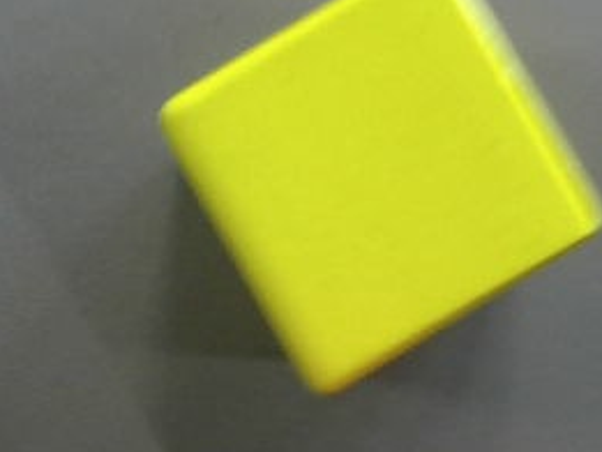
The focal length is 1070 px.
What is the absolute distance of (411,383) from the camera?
0.682ft

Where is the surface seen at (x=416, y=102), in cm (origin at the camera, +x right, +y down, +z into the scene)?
(1.7, -1.8, 15.8)

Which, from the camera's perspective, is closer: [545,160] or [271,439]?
[545,160]

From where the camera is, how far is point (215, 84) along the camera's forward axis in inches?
6.22

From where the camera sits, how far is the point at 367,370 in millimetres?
159

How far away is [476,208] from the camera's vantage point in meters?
0.158

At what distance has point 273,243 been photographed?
0.157 meters

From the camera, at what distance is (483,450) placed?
0.208 metres

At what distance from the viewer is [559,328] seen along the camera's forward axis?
209 millimetres

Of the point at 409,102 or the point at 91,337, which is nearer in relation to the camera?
the point at 409,102

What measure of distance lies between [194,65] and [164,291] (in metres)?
0.044

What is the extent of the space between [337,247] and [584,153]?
0.075m

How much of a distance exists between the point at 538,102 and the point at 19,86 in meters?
0.101

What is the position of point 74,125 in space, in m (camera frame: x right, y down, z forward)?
(-0.043, -0.019, 0.206)

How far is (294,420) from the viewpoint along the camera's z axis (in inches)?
8.14

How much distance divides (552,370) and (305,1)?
8.7cm

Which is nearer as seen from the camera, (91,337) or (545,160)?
(545,160)

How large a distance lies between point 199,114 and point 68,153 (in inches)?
2.24

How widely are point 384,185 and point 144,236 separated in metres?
0.065

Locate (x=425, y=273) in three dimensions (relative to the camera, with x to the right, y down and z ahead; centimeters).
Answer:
(1.8, 0.7, 15.8)

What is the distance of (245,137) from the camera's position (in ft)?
0.516
